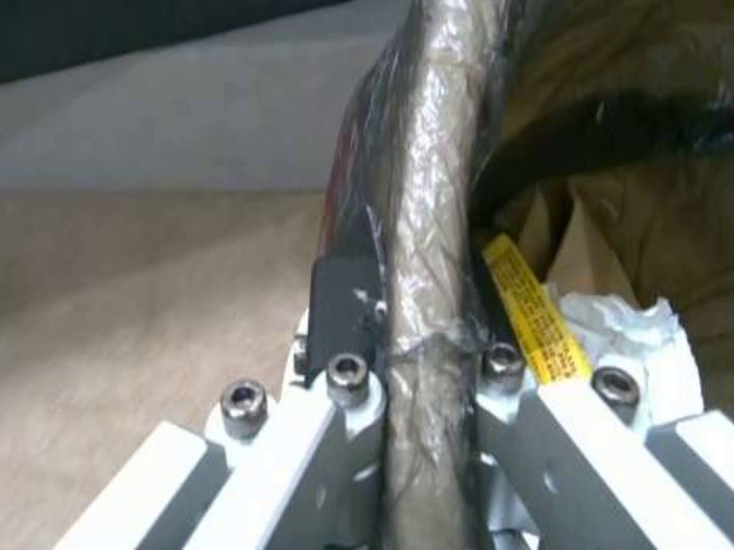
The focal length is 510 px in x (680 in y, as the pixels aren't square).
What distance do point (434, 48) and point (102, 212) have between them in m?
0.55

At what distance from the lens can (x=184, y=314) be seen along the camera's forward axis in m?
0.54

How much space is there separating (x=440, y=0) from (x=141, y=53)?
369 millimetres

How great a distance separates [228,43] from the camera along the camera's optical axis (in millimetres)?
425

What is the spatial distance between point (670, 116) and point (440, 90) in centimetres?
17.5

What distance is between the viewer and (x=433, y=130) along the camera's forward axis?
105 millimetres

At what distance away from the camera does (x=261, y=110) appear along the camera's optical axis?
1.590 feet

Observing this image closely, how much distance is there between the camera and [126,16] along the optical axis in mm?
374

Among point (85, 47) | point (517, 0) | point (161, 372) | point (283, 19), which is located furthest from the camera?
point (161, 372)

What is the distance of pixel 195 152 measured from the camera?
0.52 metres

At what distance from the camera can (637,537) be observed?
0.07 metres

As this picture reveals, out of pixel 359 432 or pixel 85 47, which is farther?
pixel 85 47

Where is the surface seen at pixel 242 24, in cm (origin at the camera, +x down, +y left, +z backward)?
(-16.3, 10.8, -42.3)

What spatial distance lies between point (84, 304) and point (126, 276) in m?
0.05

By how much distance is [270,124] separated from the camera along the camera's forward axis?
1.648 feet

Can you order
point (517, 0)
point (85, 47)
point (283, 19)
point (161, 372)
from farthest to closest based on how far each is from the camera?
1. point (161, 372)
2. point (283, 19)
3. point (85, 47)
4. point (517, 0)

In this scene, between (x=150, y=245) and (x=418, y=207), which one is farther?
(x=150, y=245)

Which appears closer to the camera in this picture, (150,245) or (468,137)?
(468,137)

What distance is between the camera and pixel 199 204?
1.927ft

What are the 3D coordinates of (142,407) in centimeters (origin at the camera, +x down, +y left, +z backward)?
(10.0, 22.5, -49.3)

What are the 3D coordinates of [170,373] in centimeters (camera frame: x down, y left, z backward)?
(7.6, 20.4, -51.2)

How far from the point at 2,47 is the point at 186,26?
5.47 inches

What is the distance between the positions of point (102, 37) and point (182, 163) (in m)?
0.15
